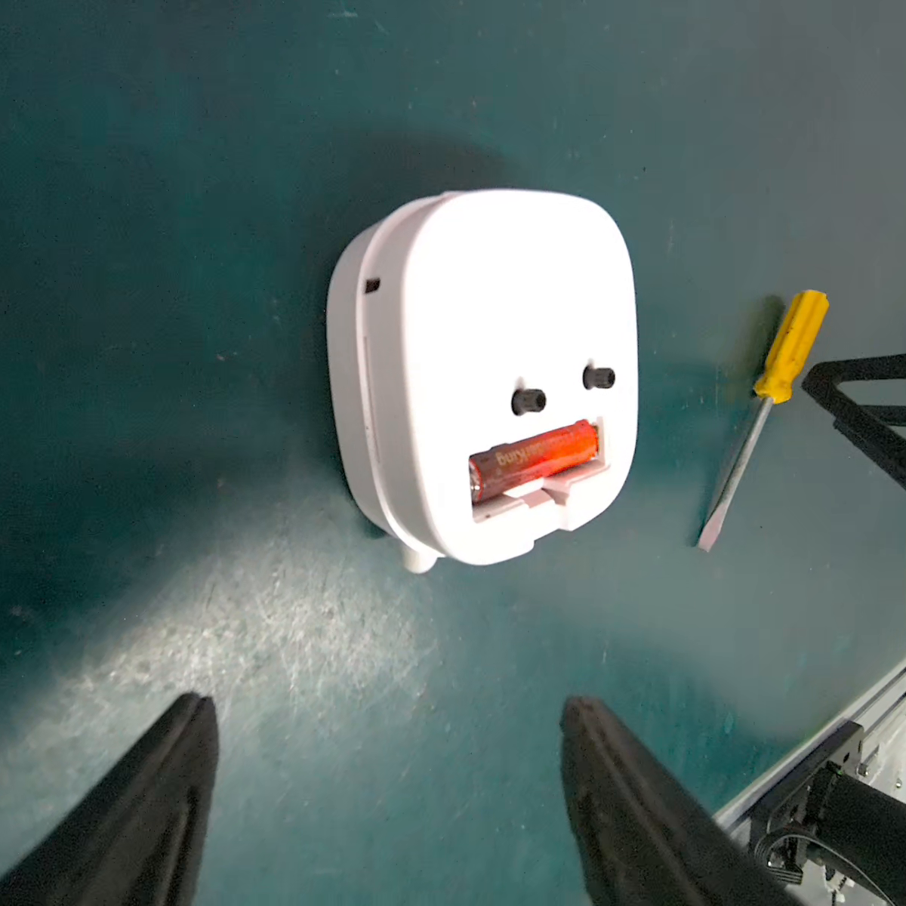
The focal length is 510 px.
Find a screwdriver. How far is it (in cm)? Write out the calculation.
Location: (791, 347)
Edges: (704, 551), (815, 291)
Size in the image = √((815 − 704)² + (551 − 291)²) = 283 px
Physical size ≈ 15.1 cm
Depth = focal length × physical size / size in the image = 510 × 15.1 / 283 = 27.2 cm
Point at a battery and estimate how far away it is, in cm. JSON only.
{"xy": [514, 463], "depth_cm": 13.3}
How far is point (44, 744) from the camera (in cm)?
11.1
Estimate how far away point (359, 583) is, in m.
0.152
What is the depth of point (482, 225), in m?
0.119
